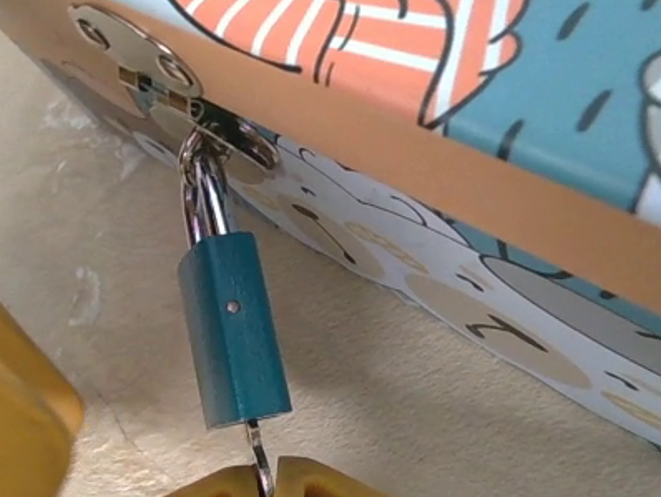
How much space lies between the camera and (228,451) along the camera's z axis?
117 millimetres

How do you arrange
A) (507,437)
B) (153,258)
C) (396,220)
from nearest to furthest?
1. (396,220)
2. (507,437)
3. (153,258)

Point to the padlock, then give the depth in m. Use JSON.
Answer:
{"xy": [233, 331], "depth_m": 0.082}

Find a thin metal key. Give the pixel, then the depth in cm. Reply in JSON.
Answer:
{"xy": [263, 456], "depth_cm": 8.9}

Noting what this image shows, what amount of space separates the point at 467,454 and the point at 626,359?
38 millimetres

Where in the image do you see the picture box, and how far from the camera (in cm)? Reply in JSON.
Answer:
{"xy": [520, 65], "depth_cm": 5.0}

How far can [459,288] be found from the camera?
9.1cm

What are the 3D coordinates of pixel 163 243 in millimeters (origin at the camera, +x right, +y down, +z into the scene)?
(-37, -1, 142)

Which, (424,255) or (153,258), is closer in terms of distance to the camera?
(424,255)

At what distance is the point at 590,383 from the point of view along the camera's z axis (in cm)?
9.2

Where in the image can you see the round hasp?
(175, 98)

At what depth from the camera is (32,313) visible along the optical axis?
14.4 centimetres

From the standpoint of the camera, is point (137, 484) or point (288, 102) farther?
point (137, 484)

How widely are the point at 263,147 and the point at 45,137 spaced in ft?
0.348

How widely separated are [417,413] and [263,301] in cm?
4.1

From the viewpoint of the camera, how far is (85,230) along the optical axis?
5.91 inches

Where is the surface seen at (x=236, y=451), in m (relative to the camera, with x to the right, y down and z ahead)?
(-0.017, 0.037, 0.117)

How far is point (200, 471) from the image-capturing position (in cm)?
11.7

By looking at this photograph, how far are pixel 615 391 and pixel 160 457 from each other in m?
0.080

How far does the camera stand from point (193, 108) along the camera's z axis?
85 millimetres

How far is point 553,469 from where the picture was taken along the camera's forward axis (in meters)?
0.102
